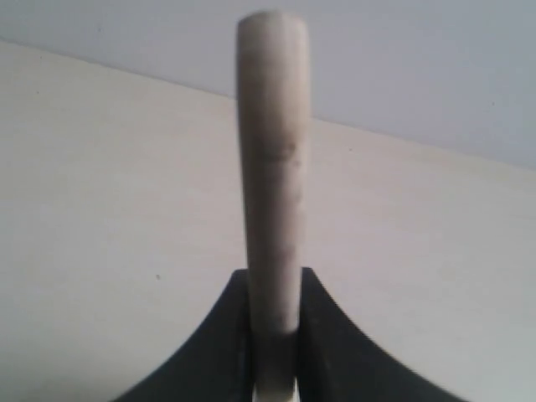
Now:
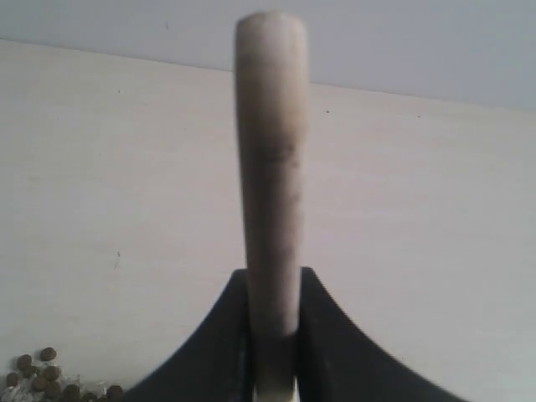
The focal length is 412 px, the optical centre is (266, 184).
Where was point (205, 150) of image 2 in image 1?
[119, 169]
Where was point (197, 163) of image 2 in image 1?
[106, 183]
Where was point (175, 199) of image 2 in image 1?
[71, 222]
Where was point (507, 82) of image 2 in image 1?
[447, 126]
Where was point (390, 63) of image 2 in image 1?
[333, 95]
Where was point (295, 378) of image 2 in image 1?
on the gripper
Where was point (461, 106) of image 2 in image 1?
[399, 145]
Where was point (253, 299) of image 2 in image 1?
on the gripper
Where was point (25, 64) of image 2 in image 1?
out of view
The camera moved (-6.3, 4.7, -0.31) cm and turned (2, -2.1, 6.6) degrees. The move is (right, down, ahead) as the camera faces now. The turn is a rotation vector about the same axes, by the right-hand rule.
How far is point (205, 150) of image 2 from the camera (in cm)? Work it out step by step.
Match in image 1: (119, 169)
Lens distortion: small
With the camera's turn undone = (119, 169) rotated by (-2, 2.1, -6.6) degrees = (136, 199)
Parallax in x = 136 − 205 = -69 px
Pixels from centre = 136 − 266 = -130 px
Depth = (focal length × move right − pixels from centre × move ahead) ÷ parallax = (412 × (-6.3) − (-130) × (-0.31)) ÷ (-69) = (-2595.6 − 40.3) ÷ (-69) = -2635.9 ÷ (-69) = 38.2 cm
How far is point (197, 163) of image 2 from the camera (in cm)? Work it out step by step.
Match in image 1: (106, 183)
Lens distortion: small
With the camera's turn undone = (106, 183) rotated by (-2, 2.1, -6.6) degrees = (125, 215)
Parallax in x = 125 − 197 = -72 px
Pixels from centre = 125 − 266 = -141 px
Depth = (focal length × move right − pixels from centre × move ahead) ÷ parallax = (412 × (-6.3) − (-141) × (-0.31)) ÷ (-72) = (-2595.6 − 43.71) ÷ (-72) = -2639.31 ÷ (-72) = 36.7 cm
